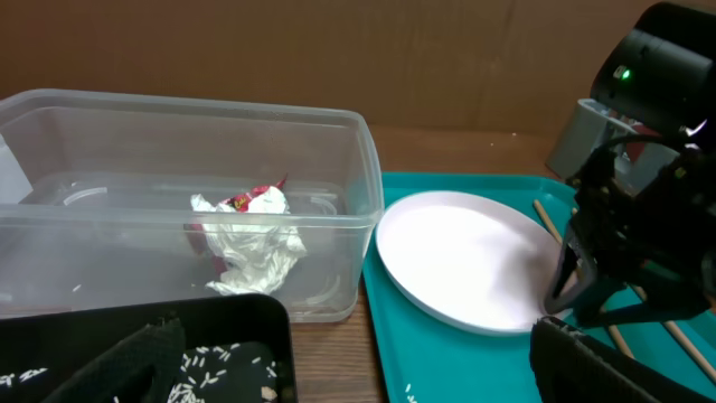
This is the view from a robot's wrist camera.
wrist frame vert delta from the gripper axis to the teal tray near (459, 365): down: 15.2 centimeters
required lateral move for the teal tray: right
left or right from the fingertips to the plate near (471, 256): right
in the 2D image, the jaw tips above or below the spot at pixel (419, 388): above
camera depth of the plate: 35.7 centimeters
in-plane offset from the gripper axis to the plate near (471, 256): right: 11.0 centimeters, down: 13.3 centimeters
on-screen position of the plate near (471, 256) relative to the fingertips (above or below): above
